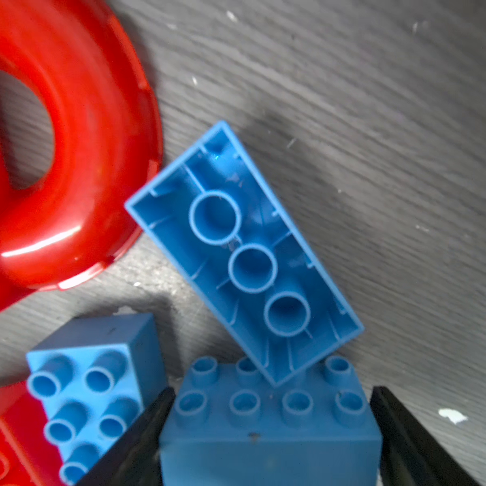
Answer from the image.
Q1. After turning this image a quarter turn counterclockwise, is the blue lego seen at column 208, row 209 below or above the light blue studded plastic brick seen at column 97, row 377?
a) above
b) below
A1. a

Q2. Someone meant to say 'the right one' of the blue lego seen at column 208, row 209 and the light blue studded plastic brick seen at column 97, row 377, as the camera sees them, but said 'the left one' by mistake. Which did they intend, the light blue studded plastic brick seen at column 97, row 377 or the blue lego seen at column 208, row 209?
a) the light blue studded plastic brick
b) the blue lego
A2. b

